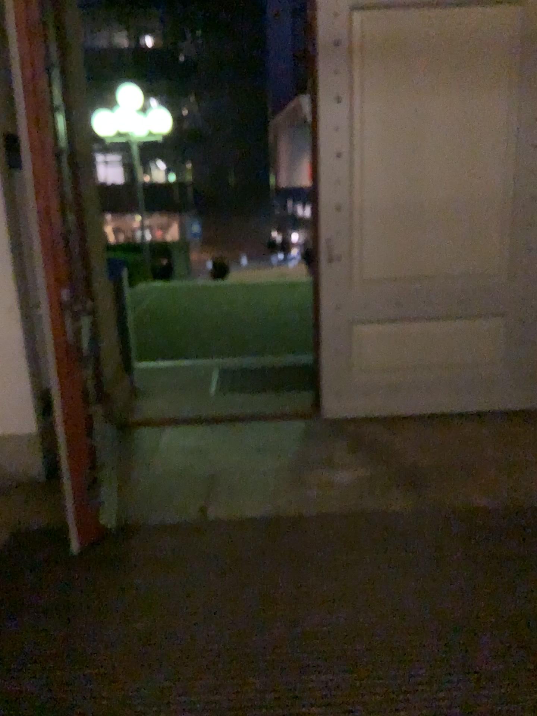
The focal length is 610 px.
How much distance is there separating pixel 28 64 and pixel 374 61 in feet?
6.87

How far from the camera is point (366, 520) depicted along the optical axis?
2.82 metres

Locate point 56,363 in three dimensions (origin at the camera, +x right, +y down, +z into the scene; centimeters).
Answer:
(-85, 5, 244)

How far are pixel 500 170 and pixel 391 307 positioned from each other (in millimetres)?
1047

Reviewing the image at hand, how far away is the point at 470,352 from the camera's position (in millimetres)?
3969

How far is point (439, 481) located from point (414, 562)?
74 centimetres

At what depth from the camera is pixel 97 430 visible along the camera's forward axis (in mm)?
3789

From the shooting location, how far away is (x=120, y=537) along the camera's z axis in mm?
2750

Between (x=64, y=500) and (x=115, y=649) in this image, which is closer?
(x=115, y=649)

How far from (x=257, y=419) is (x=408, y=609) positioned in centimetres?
203

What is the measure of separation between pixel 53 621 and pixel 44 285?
1261 mm

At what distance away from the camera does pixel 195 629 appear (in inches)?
85.4

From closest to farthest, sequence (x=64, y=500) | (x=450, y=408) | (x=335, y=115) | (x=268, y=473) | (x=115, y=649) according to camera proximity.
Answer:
(x=115, y=649) < (x=64, y=500) < (x=268, y=473) < (x=335, y=115) < (x=450, y=408)

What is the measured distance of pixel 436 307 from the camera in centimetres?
389

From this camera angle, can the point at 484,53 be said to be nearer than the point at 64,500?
No

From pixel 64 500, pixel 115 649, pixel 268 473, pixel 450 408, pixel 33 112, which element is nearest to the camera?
pixel 115 649

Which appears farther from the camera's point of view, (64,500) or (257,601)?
(64,500)

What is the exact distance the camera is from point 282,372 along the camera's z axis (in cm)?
489

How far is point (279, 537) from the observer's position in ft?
8.91

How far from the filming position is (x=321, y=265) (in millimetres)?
3828

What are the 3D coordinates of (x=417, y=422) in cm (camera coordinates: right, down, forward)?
(97, 47, 395)

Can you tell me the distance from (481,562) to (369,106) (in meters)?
2.57

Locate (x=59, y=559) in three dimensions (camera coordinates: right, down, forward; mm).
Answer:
(-894, 897, 2602)
